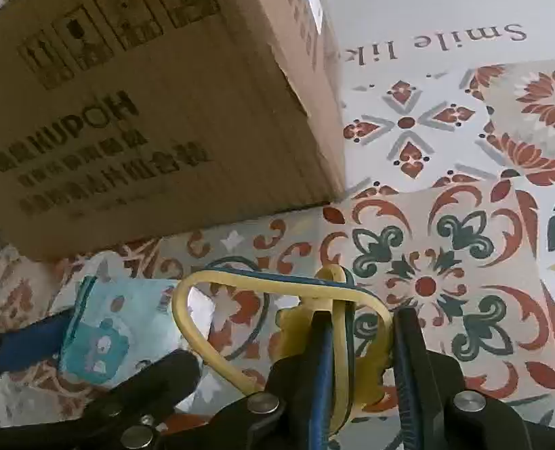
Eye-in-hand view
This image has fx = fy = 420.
sensor-to-pixel column 115, row 160 distance: 7.1 in.
sensor-to-pixel column 207, row 69 distance: 5.5 in.
sensor-to-pixel column 455, row 49 distance: 9.5 in.
sensor-to-pixel column 393, row 273 distance: 6.6 in.
sensor-to-pixel column 467, row 164 distance: 7.3 in.
sensor-to-pixel column 397, row 227 distance: 7.1 in.
